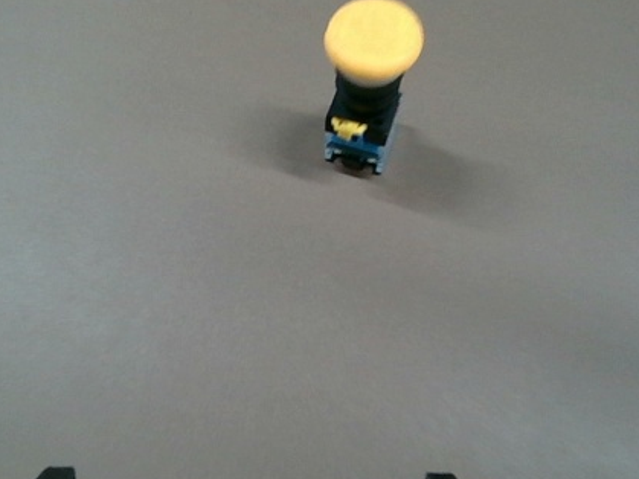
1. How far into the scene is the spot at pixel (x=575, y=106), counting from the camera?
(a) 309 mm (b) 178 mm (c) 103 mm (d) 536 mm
(a)
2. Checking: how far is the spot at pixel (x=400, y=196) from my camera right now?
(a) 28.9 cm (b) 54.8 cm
(a)
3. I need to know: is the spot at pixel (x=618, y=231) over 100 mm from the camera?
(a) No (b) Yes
(b)
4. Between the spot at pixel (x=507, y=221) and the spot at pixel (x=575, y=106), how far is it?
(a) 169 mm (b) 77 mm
(b)
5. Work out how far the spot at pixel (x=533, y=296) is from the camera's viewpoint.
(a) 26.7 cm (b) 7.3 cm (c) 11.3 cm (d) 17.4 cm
(a)
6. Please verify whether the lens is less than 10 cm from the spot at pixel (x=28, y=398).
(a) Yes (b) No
(b)
